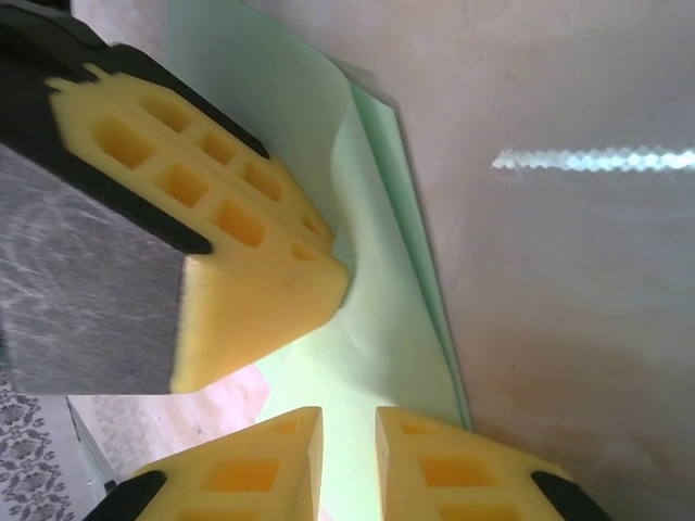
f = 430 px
closer one? point 453,261 / point 33,168
=> point 33,168
What's the distance from my viewpoint to point 158,321? Roughly is fine.
=> 7 centimetres
Point 240,436 — depth? Roughly is fine.
=> 7 centimetres
How much distance separates the camera from point 301,483? Roughly is fine.
=> 6 centimetres
